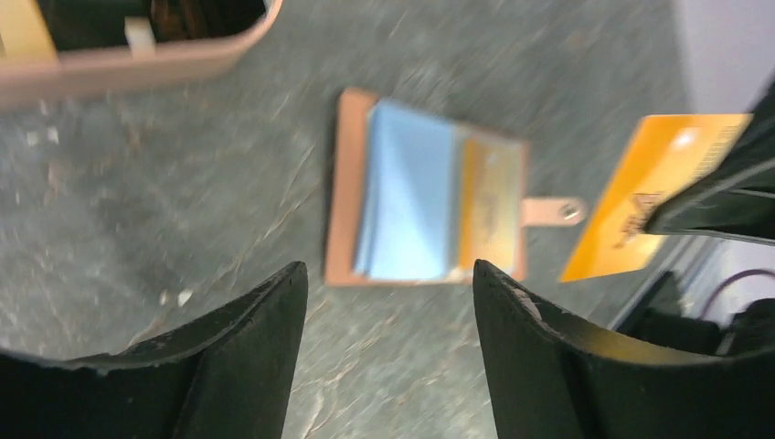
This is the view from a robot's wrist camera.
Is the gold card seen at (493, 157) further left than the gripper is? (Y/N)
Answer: N
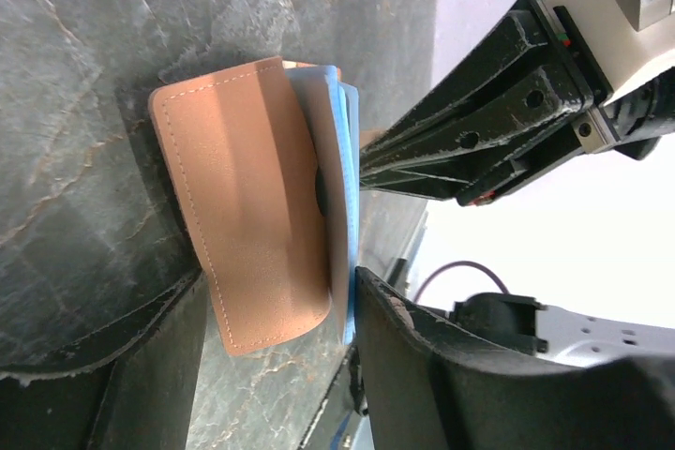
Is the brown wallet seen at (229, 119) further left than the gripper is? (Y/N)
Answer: Y
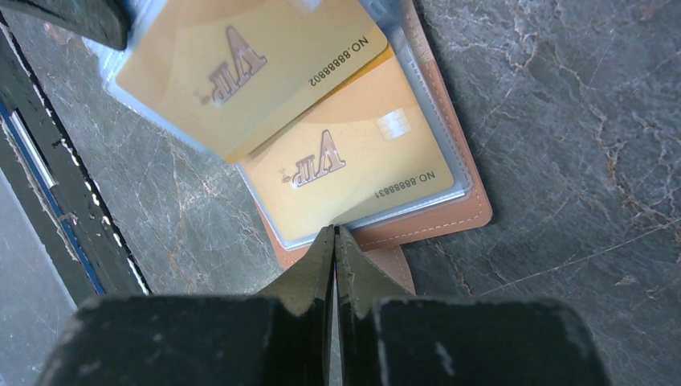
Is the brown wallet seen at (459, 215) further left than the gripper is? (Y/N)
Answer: N
